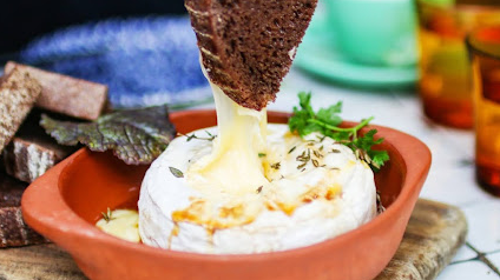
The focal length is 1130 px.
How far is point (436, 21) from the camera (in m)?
0.685
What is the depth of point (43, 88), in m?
0.568
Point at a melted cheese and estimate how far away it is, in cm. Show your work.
Position in the image: (251, 188)
Edges: (140, 191), (372, 181)
Apparent size = √((372 − 140)² + (191 − 181)²) = 232 px
Physical size ≈ 10.2 cm
Depth = focal length × physical size ÷ apparent size = 1130 × 10.2 ÷ 232 = 49.7 cm
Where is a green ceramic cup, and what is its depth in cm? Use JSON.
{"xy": [380, 6], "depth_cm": 73.9}
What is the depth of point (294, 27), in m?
0.515
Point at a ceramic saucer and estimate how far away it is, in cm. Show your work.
Position in the image: (344, 70)
Edges: (298, 47), (410, 85)
Apparent size = √((410 − 298)² + (85 − 47)²) = 118 px
Physical size ≈ 7.8 cm
Depth = focal length × physical size ÷ apparent size = 1130 × 7.8 ÷ 118 = 74.7 cm
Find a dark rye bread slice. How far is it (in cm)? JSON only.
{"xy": [251, 8], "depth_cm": 49.7}
